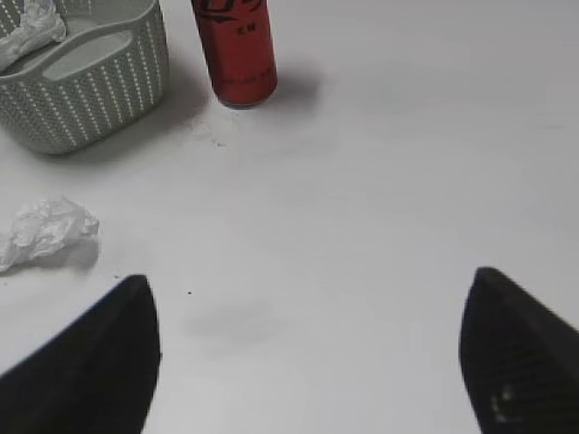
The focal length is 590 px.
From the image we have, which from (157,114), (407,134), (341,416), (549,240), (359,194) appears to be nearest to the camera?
(341,416)

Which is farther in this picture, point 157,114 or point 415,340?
point 157,114

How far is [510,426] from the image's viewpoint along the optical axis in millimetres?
99

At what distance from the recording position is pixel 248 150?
0.45m

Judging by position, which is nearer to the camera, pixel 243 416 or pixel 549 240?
pixel 243 416

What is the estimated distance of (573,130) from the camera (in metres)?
0.43

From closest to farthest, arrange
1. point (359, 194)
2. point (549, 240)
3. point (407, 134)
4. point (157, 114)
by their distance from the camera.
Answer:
point (549, 240) → point (359, 194) → point (407, 134) → point (157, 114)

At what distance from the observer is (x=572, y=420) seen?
7.7 cm

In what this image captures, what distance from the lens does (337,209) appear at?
408 mm

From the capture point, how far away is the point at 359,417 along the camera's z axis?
1.047 feet

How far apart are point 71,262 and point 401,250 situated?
0.722 ft

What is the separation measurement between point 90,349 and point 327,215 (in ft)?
1.05

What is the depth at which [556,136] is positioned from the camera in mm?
428

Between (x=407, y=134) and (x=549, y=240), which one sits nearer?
(x=549, y=240)

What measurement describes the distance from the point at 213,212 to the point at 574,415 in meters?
0.35

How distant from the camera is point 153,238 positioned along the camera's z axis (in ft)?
1.34

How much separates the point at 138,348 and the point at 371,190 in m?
0.32

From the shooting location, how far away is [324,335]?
0.35 meters

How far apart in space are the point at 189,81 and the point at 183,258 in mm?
186

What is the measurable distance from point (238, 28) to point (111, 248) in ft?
0.59

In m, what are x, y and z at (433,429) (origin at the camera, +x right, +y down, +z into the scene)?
(0.076, 0.112, 0.311)

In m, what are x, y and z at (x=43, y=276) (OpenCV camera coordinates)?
(-0.161, 0.039, 0.399)

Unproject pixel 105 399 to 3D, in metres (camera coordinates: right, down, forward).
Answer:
(-0.029, 0.029, 0.096)
